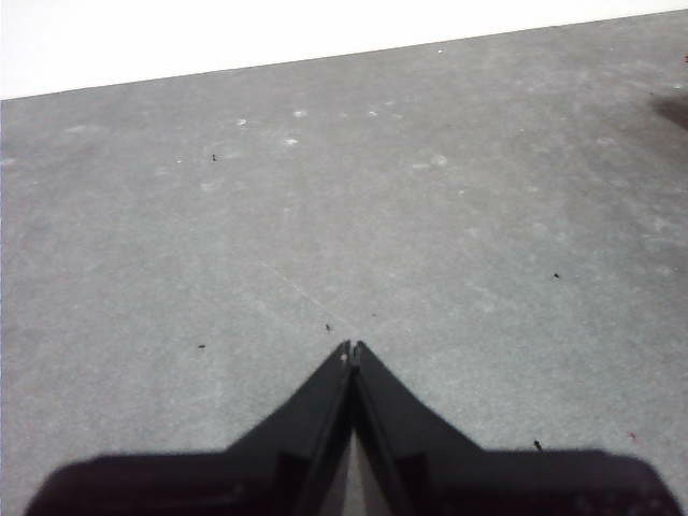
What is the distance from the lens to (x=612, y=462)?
5.6 cm

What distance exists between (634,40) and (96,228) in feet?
2.330

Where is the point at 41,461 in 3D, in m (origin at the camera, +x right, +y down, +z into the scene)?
(-0.144, 0.094, 0.226)

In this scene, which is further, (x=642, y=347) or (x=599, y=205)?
(x=599, y=205)

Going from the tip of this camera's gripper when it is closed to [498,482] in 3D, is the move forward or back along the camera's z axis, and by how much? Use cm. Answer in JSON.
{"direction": "back", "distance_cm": 8.0}

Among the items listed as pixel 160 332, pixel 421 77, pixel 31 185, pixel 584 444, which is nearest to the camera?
pixel 584 444

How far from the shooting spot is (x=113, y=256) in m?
0.351

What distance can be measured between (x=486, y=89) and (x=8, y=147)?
1.721 feet

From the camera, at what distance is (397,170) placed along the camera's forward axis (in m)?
0.428

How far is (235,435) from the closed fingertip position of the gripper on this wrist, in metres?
0.126

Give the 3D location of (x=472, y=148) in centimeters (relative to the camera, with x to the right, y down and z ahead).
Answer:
(11.1, -10.1, 45.1)

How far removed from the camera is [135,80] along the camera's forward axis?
66.3 cm

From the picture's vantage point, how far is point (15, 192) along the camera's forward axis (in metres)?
0.435

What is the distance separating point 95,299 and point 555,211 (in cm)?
32.4

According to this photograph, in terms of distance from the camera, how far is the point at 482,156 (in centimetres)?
43.8

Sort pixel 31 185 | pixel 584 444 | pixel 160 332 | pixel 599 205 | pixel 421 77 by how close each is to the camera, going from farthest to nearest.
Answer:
pixel 421 77, pixel 31 185, pixel 599 205, pixel 160 332, pixel 584 444

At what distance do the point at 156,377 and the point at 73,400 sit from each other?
0.041 meters

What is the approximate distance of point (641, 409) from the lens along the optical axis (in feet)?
0.754

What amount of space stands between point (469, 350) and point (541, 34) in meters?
0.630

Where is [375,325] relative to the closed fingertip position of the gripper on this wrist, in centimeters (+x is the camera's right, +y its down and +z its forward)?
(1.4, 1.2, 15.0)

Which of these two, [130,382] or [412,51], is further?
[412,51]

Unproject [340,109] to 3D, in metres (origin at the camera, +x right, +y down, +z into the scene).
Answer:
(-0.014, -0.168, 0.547)

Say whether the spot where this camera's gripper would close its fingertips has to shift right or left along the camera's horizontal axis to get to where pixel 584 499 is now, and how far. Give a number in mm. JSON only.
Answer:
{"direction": "right", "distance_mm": 25}

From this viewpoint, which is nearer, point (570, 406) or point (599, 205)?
point (570, 406)

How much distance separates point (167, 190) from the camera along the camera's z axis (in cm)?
42.3

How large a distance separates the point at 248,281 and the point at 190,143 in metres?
0.239

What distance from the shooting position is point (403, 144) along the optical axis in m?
0.468
